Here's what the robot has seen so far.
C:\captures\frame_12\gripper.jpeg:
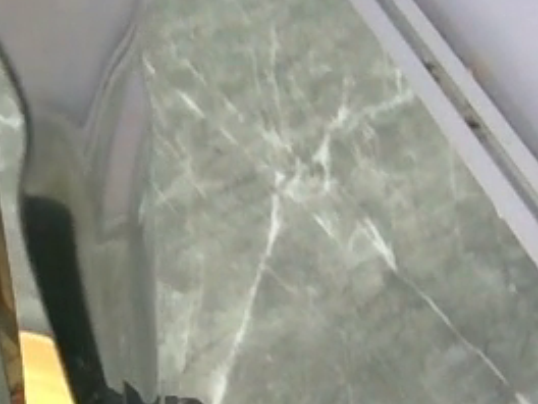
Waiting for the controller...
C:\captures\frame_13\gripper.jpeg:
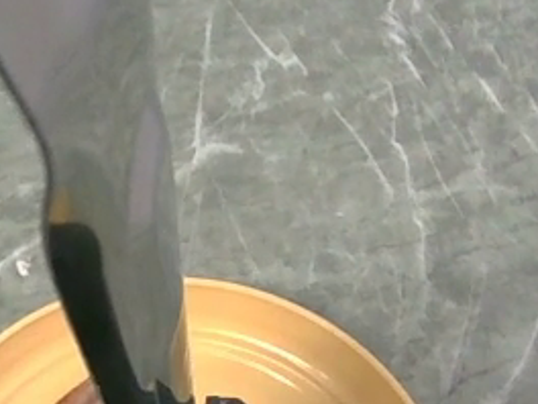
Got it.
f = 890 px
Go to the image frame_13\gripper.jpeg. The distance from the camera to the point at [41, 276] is fifteen inches.
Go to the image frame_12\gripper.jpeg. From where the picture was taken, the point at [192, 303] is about seventeen inches away.
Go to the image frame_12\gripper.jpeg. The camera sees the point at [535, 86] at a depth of twenty inches.
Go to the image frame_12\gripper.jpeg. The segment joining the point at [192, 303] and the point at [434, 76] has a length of eight inches.
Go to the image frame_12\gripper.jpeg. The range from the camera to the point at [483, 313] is sixteen inches.
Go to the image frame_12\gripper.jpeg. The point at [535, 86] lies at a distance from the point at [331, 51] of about four inches.
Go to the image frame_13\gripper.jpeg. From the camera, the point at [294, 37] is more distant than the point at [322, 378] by five inches.
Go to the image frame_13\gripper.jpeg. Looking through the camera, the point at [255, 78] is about eighteen inches away.
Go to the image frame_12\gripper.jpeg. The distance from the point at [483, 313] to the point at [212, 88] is eight inches.
